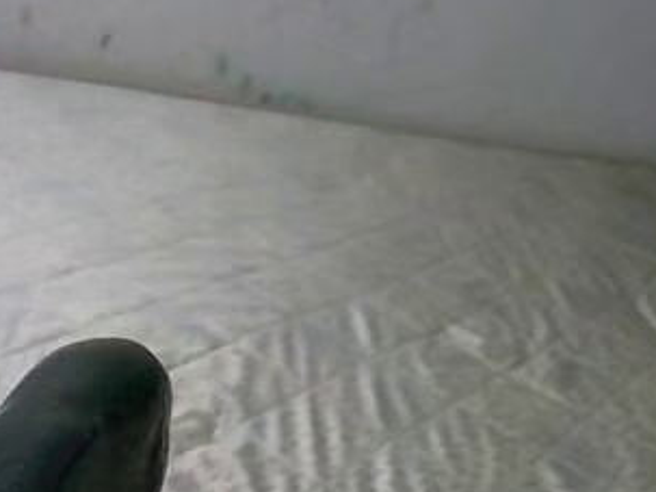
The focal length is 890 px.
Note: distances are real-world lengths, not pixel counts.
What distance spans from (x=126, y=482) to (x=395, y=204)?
44.91 inches

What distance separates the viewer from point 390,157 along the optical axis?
138.6 centimetres

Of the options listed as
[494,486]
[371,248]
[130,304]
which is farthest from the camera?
[371,248]

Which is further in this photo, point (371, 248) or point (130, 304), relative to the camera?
point (371, 248)

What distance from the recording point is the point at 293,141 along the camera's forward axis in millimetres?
1366

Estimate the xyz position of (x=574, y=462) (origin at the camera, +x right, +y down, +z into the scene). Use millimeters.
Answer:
(222, 194, 762)

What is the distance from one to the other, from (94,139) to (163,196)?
0.188 meters

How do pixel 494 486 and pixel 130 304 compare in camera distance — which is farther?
pixel 130 304

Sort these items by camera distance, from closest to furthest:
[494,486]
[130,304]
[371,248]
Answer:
1. [494,486]
2. [130,304]
3. [371,248]

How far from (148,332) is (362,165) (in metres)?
0.585

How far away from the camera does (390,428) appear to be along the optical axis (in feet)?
2.489

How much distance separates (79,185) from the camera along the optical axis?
109.1cm

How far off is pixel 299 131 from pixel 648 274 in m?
0.578

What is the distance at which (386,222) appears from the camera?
1.161 meters

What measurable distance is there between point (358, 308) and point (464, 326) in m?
0.118

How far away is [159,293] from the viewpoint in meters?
0.898

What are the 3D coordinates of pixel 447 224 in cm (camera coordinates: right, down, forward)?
(16.2, -2.7, 119.1)

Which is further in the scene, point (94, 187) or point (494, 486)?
point (94, 187)

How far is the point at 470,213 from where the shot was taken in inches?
49.04

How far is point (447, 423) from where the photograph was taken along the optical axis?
78.0cm

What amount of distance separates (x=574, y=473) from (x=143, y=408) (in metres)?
0.718

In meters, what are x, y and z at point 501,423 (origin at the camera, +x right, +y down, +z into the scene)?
(0.161, 0.165, 0.795)

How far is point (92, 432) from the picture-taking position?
0.260 feet
